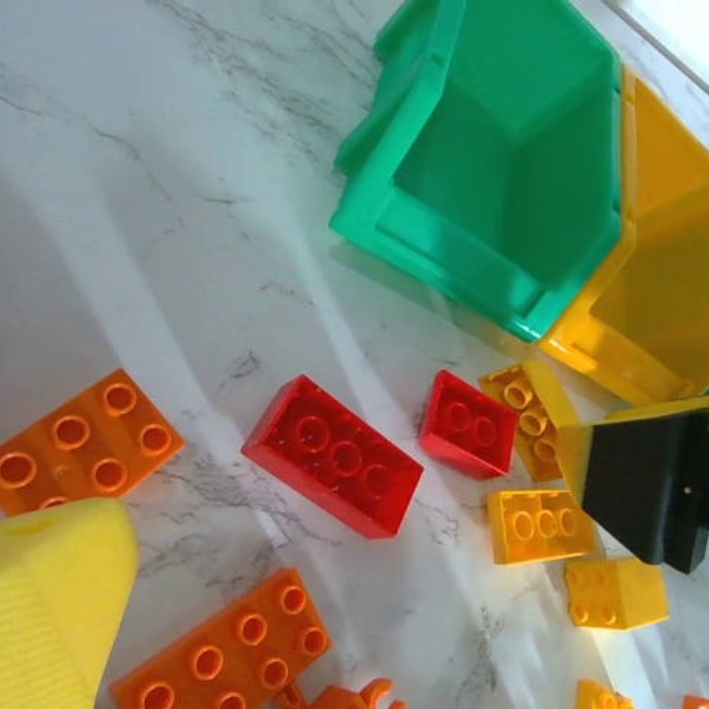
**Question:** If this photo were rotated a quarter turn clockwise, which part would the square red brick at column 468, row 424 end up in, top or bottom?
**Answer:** bottom

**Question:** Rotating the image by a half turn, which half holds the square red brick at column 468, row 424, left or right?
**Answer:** left

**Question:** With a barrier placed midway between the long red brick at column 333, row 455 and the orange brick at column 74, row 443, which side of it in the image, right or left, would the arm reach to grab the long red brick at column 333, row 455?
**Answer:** right

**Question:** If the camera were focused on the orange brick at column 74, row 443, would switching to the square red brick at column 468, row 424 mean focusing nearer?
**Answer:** no

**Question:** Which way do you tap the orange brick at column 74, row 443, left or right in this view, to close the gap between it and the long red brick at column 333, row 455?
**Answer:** right

